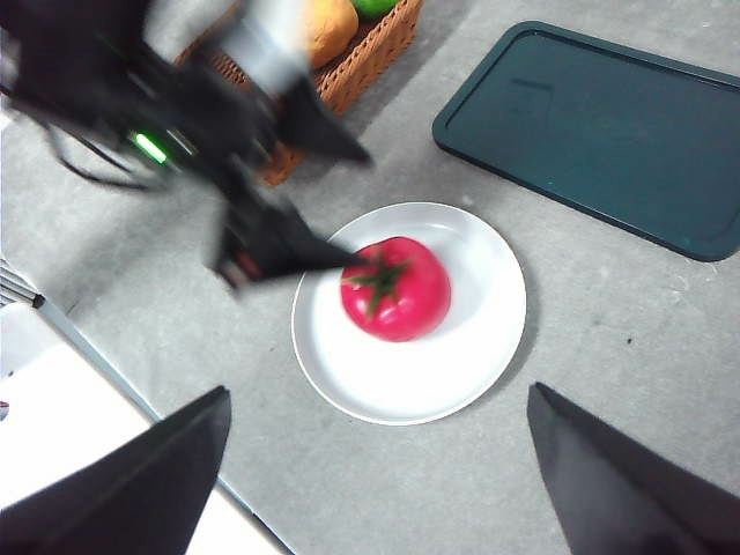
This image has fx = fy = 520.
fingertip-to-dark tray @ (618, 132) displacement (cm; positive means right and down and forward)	+19.7, -2.6, +34.1
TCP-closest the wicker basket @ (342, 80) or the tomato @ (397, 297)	tomato
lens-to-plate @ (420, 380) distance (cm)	38.9
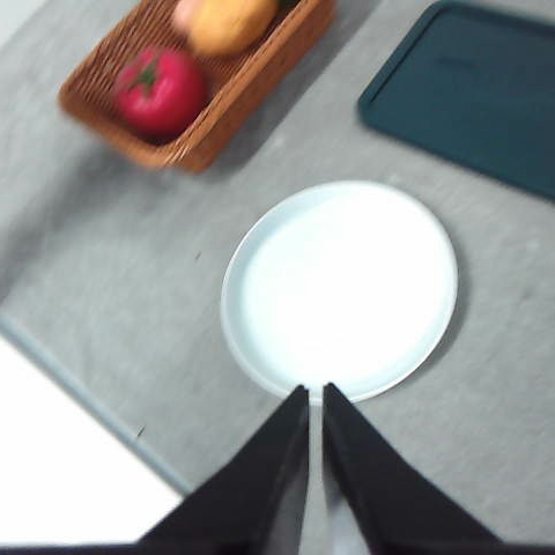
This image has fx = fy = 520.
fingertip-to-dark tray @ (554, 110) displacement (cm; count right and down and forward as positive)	+19.4, -4.4, +33.8
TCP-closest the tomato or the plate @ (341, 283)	plate
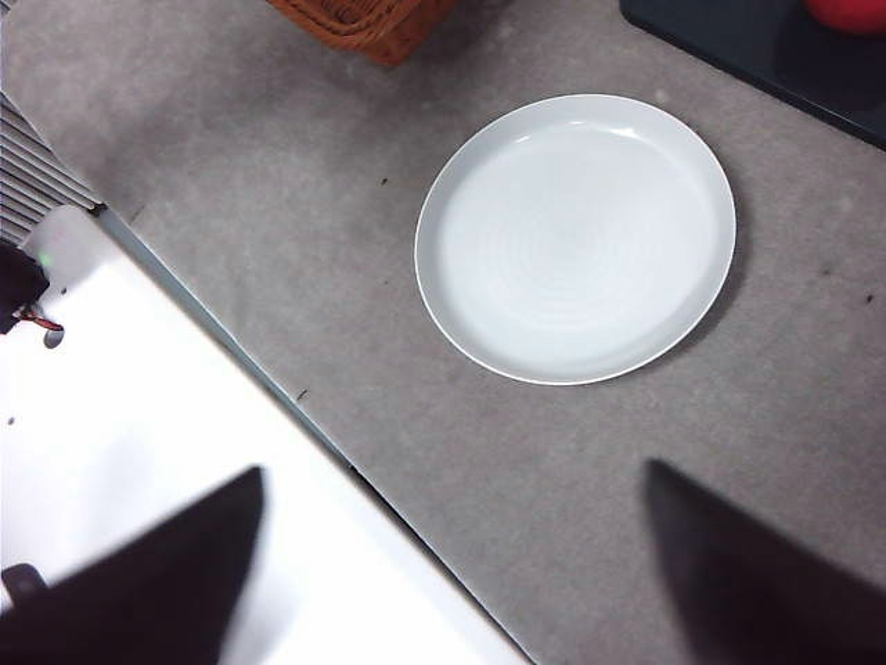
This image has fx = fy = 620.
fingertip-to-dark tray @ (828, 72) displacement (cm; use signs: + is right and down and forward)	+21.5, -8.0, +28.5
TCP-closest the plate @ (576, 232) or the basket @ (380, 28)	plate
